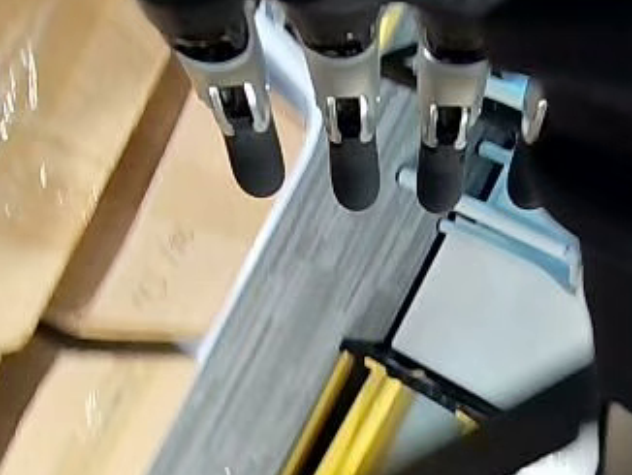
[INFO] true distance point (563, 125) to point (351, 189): 126 millimeters
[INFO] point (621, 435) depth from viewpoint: 78 millimeters
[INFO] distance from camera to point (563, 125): 69 millimeters
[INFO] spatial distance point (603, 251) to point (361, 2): 43 millimeters
